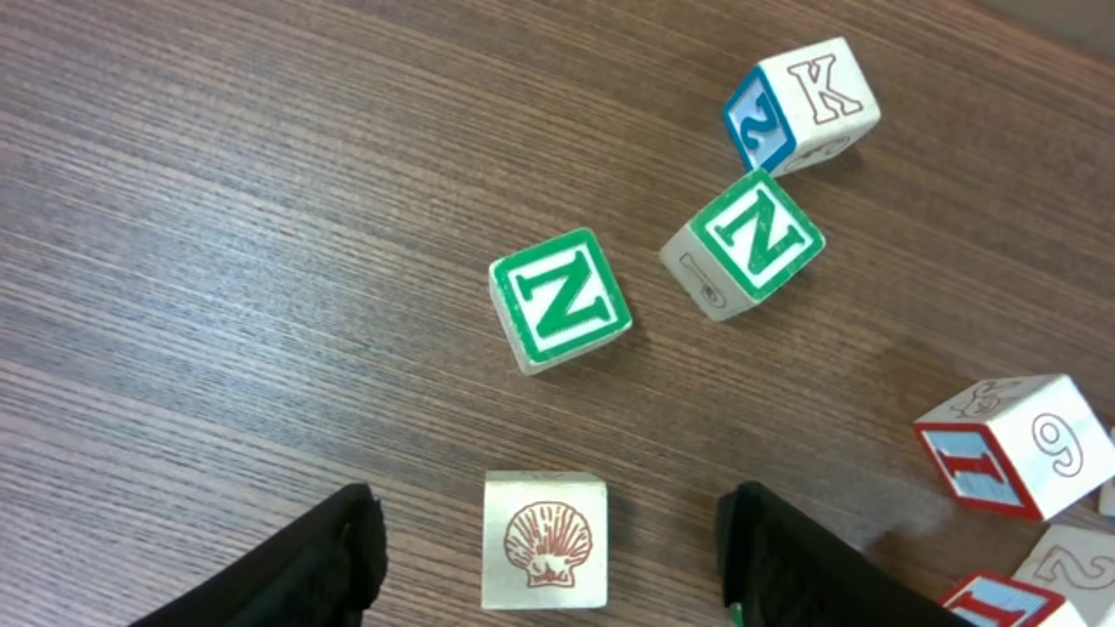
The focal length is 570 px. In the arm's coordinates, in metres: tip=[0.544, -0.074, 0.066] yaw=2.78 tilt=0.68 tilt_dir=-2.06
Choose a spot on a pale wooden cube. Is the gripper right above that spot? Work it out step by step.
Pale wooden cube: at (1016, 443)
Going straight down, the gripper lands at: (534, 492)
Error right in the picture ~ 0.131 m
Error up in the picture ~ 0.013 m
Picture right, in the arm's axes = (cos(yaw), sin(yaw)) = (cos(2.78), sin(2.78)) = (-0.935, 0.354)
Picture up, in the arm's axes = (-sin(yaw), cos(yaw)) = (-0.354, -0.935)
Move = error right * picture right + error up * picture up = 0.131 * (-0.935, 0.354) + 0.013 * (-0.354, -0.935) = (-0.127, 0.034) m
New position = tip + move = (0.544, -0.074) + (-0.127, 0.034) = (0.417, -0.040) m
Distance to move = sqrt((-0.127)**2 + 0.034**2) = 0.131 m
Lined up (within 0.02 m)? 0.131 >= 0.02, so no
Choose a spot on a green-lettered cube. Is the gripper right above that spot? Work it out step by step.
Green-lettered cube: at (563, 312)
Going straight down, the gripper lands at: (534, 492)
Error right in the picture ~ 0.006 m
Error up in the picture ~ 0.045 m
Picture right, in the arm's axes = (cos(yaw), sin(yaw)) = (cos(2.78), sin(2.78)) = (-0.935, 0.354)
Picture up, in the arm's axes = (-sin(yaw), cos(yaw)) = (-0.354, -0.935)
Move = error right * picture right + error up * picture up = 0.006 * (-0.935, 0.354) + 0.045 * (-0.354, -0.935) = (-0.022, -0.040) m
New position = tip + move = (0.544, -0.074) + (-0.022, -0.040) = (0.522, -0.114) m
Distance to move = sqrt((-0.022)**2 + (-0.040)**2) = 0.046 m
Lined up (within 0.02 m)? 0.046 >= 0.02, so no
